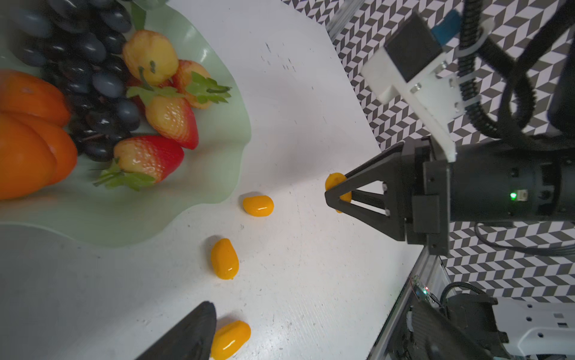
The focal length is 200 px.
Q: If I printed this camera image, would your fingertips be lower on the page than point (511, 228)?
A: Yes.
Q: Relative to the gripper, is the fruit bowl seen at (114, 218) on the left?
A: yes
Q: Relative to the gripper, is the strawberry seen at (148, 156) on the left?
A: yes
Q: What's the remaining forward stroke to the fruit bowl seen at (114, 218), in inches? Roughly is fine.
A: About 2 in.
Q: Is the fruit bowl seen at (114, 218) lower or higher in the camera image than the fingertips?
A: Higher.
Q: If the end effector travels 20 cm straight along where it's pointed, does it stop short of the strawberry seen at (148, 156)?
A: no
